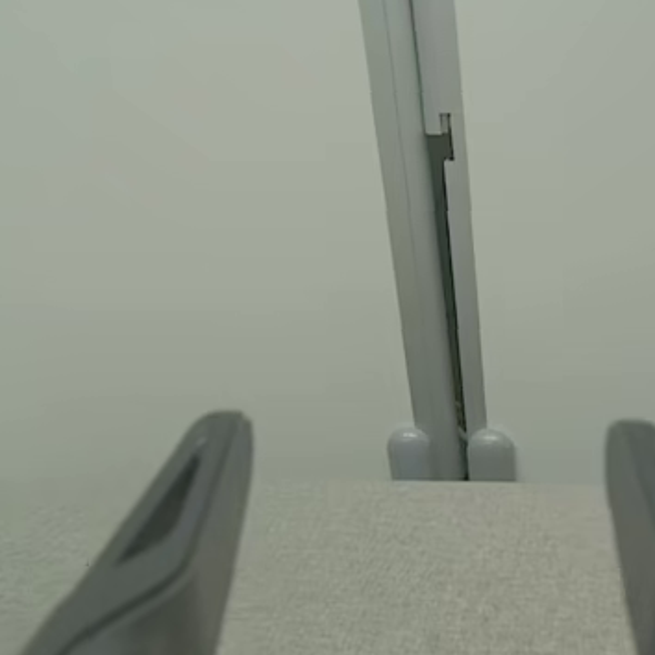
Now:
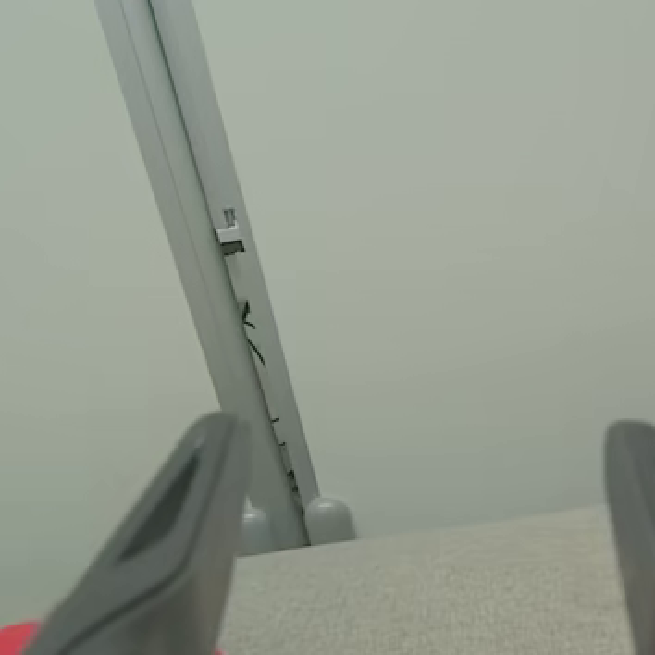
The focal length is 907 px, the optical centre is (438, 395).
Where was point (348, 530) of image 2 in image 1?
[509, 467]
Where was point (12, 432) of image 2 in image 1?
[189, 312]
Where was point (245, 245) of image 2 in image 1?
[455, 152]
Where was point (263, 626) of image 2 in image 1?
[467, 560]
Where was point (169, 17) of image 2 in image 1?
out of view
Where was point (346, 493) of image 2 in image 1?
[514, 426]
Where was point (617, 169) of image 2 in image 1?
out of view
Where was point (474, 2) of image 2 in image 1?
out of view
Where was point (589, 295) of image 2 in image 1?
out of view
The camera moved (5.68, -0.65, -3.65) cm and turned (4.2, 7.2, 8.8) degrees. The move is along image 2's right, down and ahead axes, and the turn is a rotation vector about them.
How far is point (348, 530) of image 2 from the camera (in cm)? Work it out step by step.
Same point in image 1: (509, 467)
Lens distortion: small
With the camera's turn undone = (509, 467) rotated by (-4.2, -7.2, -8.8) degrees = (411, 531)
Disparity in x = 411 - 348 = 63 px
Pixels from centre = 411 - 438 = -27 px
Depth = (focal length * move right - pixels from centre * move ahead) / disparity = (907 * 5.68 - (-27) * (-3.65)) / 63 = (5151.76 - 98.55) / 63 = 5053.21 / 63 = 80.2 cm
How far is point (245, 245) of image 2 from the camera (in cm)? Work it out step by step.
Same point in image 1: (455, 152)
Lens distortion: small
With the camera's turn undone = (455, 152) rotated by (-4.2, -7.2, -8.8) degrees = (310, 229)
Disparity in x = 310 - 245 = 65 px
Pixels from centre = 310 - 438 = -128 px
Depth = (focal length * move right - pixels from centre * move ahead) / disparity = (907 * 5.68 - (-128) * (-3.65)) / 65 = (5151.76 - 467.2) / 65 = 4684.56 / 65 = 72.1 cm
